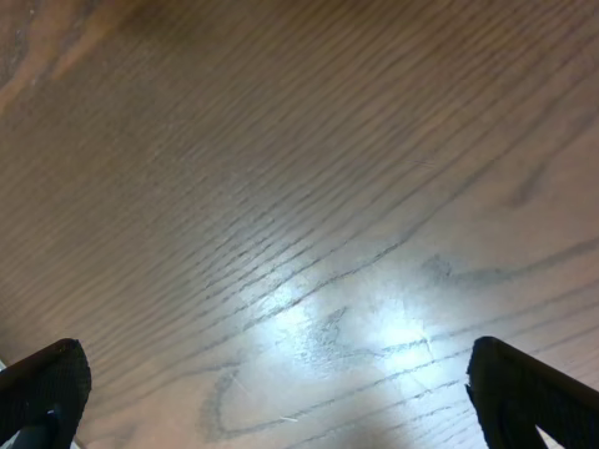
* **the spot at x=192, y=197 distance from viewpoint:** 20 cm
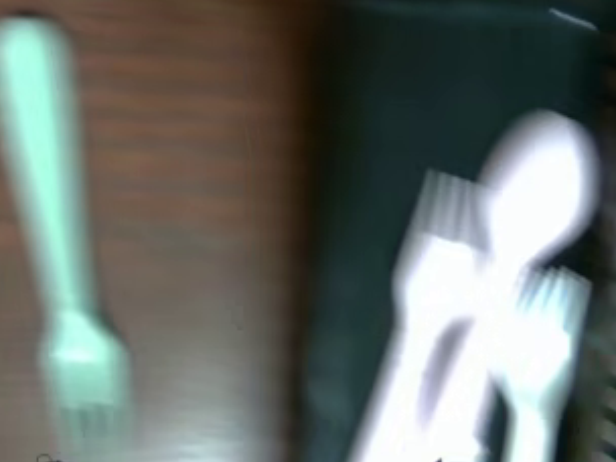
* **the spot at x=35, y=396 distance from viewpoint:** 23 cm
